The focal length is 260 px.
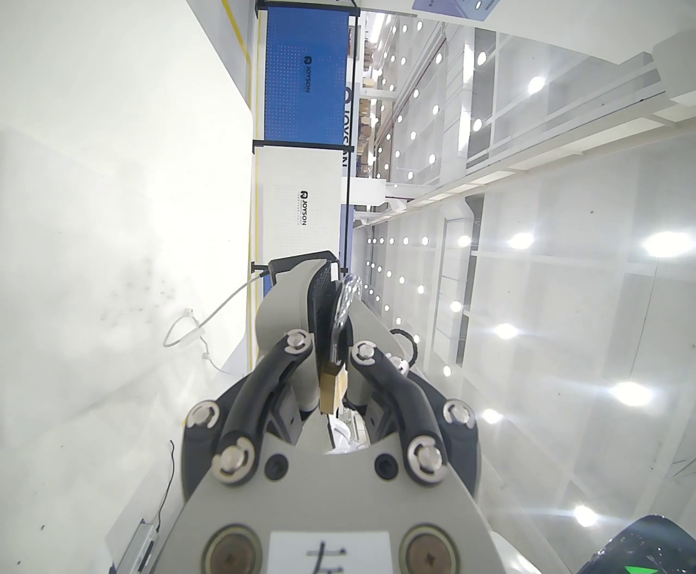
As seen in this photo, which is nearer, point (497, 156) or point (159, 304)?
point (159, 304)

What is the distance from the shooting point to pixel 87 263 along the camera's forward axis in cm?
20.7

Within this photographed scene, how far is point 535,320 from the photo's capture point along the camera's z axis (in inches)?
229.00

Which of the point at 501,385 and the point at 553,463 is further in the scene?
the point at 501,385

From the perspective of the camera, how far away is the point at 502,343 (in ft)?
21.937

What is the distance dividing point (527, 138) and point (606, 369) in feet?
16.958

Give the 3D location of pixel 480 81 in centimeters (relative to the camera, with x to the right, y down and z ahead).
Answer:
(400.9, -581.0, 696.8)

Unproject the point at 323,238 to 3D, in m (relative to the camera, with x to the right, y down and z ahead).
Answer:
(-0.179, -0.573, 3.083)

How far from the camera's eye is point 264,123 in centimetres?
278.5

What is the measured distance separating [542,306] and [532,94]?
4686mm

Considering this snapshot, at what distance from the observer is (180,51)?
297 mm

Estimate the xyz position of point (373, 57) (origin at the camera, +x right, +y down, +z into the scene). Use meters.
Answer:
(1.379, -9.128, 9.911)

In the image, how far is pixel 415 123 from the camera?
365.96 inches

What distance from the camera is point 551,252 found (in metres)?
5.495

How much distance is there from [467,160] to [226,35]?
7541 millimetres

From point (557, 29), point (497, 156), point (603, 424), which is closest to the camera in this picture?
point (557, 29)

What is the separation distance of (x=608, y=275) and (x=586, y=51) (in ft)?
12.246

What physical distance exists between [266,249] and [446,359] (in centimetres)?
753.0

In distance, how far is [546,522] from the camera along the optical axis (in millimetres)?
5407

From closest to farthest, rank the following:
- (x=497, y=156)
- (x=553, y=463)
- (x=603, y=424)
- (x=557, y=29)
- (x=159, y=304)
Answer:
(x=159, y=304)
(x=557, y=29)
(x=603, y=424)
(x=553, y=463)
(x=497, y=156)

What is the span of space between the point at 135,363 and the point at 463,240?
8893 millimetres

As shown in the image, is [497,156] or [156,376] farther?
[497,156]

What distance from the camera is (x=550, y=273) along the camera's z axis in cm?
552.6
